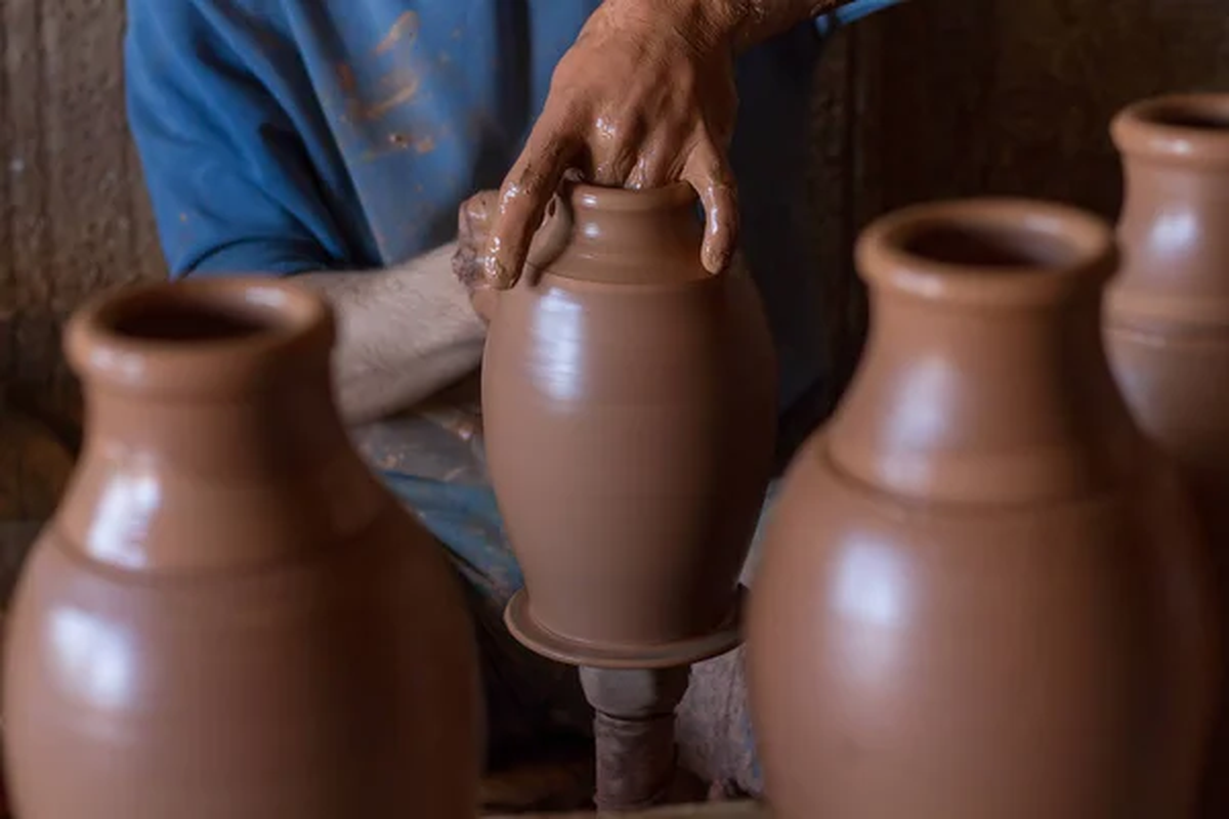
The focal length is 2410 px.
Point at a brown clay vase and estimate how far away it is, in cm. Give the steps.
Pixel: (627, 430)
Opposite edges: (623, 193), (631, 664)
Apparent span = sqrt((631 - 623)^2 + (664 - 193)^2) = 471 px
Actual span: about 27.0 cm
Distance from the camera = focal length * actual span / apparent span = 2410 * 27.0 / 471 = 138.2 cm
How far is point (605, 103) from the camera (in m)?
1.420
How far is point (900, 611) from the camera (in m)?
1.122
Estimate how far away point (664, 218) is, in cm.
136.2
